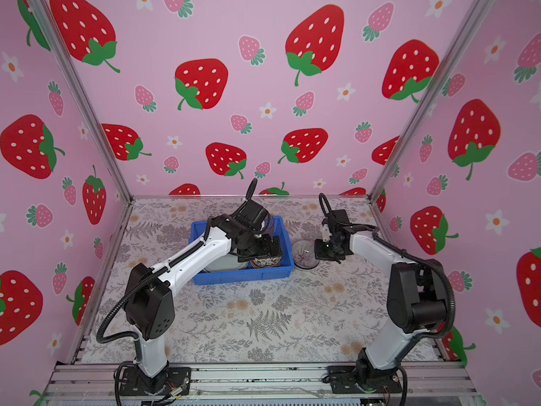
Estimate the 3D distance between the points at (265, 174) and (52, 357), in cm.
101.4
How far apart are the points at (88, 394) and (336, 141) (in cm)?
121.9
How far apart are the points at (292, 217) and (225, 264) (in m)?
0.40
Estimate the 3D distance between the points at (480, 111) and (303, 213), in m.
0.65
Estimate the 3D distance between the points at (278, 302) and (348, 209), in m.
0.58
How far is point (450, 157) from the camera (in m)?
0.82
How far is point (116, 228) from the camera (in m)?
1.19
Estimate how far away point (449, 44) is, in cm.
79.5
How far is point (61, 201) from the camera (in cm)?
82.8
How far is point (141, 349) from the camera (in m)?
0.56
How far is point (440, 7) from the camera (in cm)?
72.3
